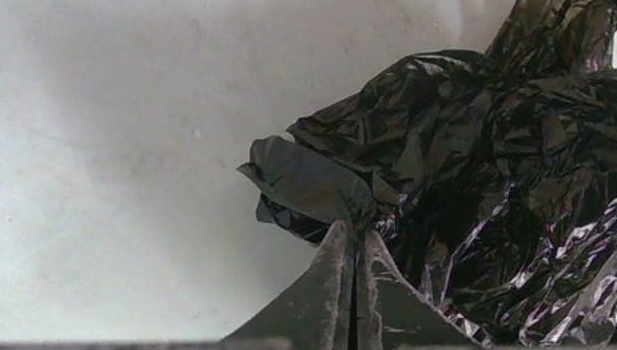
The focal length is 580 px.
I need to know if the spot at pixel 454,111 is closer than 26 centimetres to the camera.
Yes.
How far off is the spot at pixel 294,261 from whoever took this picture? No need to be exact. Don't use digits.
Twenty-three centimetres.
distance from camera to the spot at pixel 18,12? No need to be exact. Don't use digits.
Nineteen centimetres.
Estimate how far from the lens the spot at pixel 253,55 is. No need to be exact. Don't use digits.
Twenty-two centimetres.
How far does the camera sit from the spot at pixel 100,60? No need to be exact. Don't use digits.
Twenty centimetres.
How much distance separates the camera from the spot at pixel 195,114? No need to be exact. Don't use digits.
Twenty-one centimetres.
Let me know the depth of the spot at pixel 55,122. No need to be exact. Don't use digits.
Nineteen centimetres.
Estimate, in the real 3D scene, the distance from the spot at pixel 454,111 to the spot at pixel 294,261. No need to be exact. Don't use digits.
Nine centimetres.
